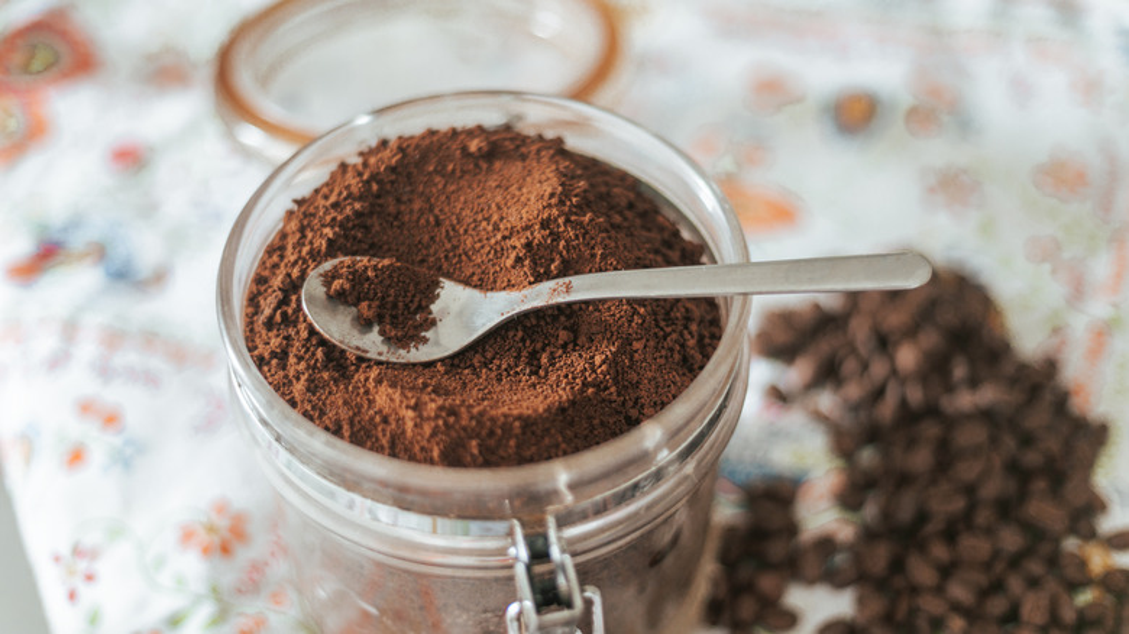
Q: What's the distance to the metal spoon at 646,282 from the camera position? No need to be exact.
A: Somewhere near 320 millimeters.
Q: The surface at 129,403 or the jar rim at 500,478: which one is nearer the camera?
A: That would be the jar rim at 500,478.
Q: From where this photo was taken, how far away is the spoon handle? No need to be exact.
A: About 313 millimeters.
Q: The surface at 792,352 vs the surface at 352,145: how much deeper into the scene is the first? No need to be exact.
A: The surface at 792,352 sits 86 millimeters further back.
Q: how far away is the surface at 478,197 from the camera in this shot
No need to be exact.
A: It's about 353 millimeters away.
Q: So how far is the spoon handle at 743,280 from the metal spoon at 646,282? No need to be exact.
A: Best guess: 20 millimeters.
